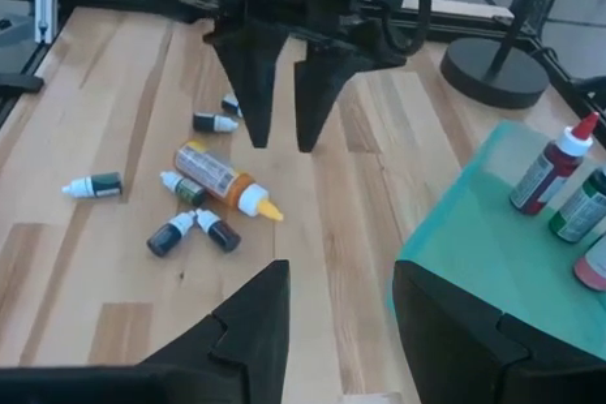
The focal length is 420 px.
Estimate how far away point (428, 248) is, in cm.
40.1
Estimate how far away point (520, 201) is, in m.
0.45
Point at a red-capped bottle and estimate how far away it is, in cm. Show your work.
Position in the image: (557, 162)
Edge pixels: (518, 207), (598, 115)
Size in pixels = √((598 − 518)² + (207 − 115)²) = 122 px
True size ≈ 11.5 cm
Depth = focal length × true size / size in pixels = 420 × 11.5 / 122 = 39.6 cm
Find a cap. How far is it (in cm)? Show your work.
Position in the image: (253, 205)
Edge pixels: (244, 190), (272, 219)
Size in pixels = √((272 − 244)² + (219 − 190)²) = 40 px
True size ≈ 3.6 cm
Depth = focal length × true size / size in pixels = 420 × 3.6 / 40 = 37.8 cm
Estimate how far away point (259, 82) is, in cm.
26.6
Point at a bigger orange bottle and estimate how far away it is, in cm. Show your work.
Position in the image: (232, 187)
Edge pixels: (178, 150), (282, 218)
Size in pixels = √((282 − 178)² + (218 − 150)²) = 124 px
True size ≈ 11.9 cm
Depth = focal length × true size / size in pixels = 420 × 11.9 / 124 = 40.3 cm
